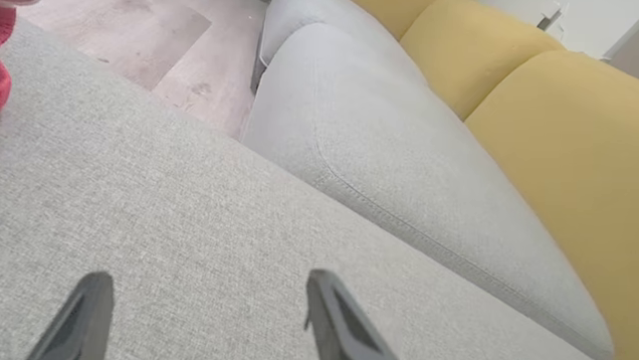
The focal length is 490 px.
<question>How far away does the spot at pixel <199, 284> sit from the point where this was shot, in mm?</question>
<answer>Approximately 222 millimeters</answer>
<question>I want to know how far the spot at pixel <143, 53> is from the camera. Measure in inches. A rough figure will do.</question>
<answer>Approximately 58 inches</answer>
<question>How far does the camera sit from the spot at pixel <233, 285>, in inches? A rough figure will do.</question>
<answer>Approximately 9 inches</answer>
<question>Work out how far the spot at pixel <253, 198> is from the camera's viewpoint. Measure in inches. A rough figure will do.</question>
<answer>Approximately 13 inches</answer>
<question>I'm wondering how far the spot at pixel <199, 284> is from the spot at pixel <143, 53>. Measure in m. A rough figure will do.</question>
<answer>Approximately 1.40 meters</answer>
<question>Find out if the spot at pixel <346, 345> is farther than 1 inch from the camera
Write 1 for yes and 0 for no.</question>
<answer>1</answer>
